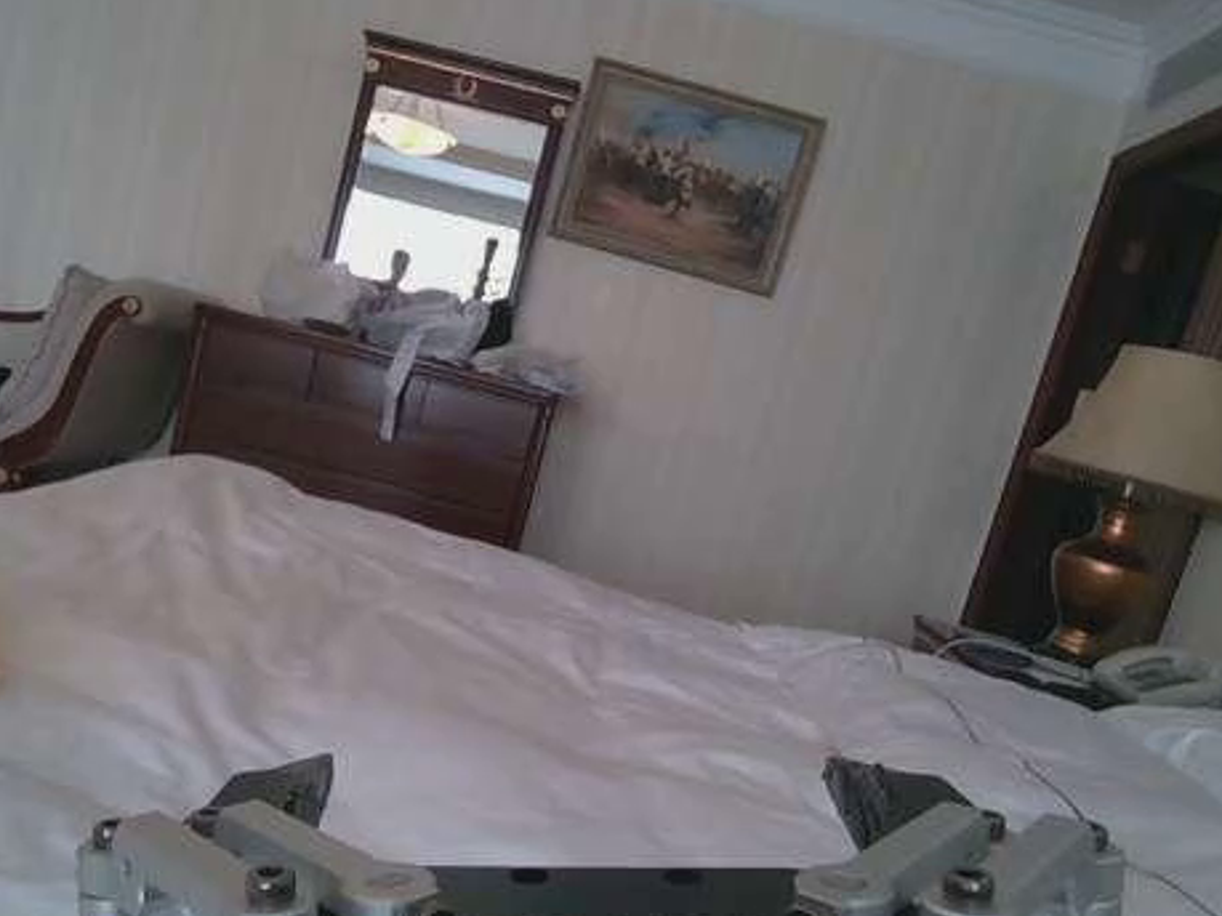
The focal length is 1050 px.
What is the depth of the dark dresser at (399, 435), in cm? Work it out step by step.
Physical span ≈ 113.1 cm
Endpoints: (190, 380), (535, 471)
Apparent span = √((535 - 190)² + (471 - 380)²) = 357 px
Depth = focal length × physical span / apparent span = 1050 × 113.1 / 357 = 332.6 cm
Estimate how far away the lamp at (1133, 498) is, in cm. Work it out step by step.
Physical span ≈ 57.4 cm
Endpoints: (1131, 347), (1136, 602)
Apparent span = √((1136 - 1131)² + (602 - 347)²) = 255 px
Depth = focal length × physical span / apparent span = 1050 × 57.4 / 255 = 236.4 cm
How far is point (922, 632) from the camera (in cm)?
246.2
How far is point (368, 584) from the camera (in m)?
1.332
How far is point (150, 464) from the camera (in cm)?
164.9
